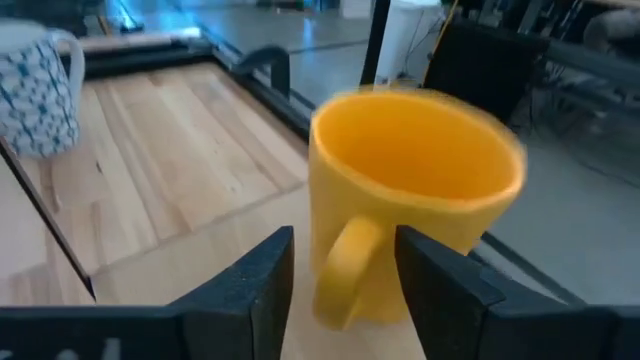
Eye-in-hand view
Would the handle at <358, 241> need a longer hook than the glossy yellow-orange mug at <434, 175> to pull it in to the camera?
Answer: No.
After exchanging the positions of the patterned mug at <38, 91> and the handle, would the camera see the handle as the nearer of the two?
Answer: No.
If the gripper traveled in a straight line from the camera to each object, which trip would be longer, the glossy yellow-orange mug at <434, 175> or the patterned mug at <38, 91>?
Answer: The patterned mug.
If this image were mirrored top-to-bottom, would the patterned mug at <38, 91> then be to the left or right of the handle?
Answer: Left.
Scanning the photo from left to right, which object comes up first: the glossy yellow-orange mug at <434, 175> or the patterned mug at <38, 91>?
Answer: The patterned mug.
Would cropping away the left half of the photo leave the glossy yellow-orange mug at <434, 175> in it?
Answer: Yes.
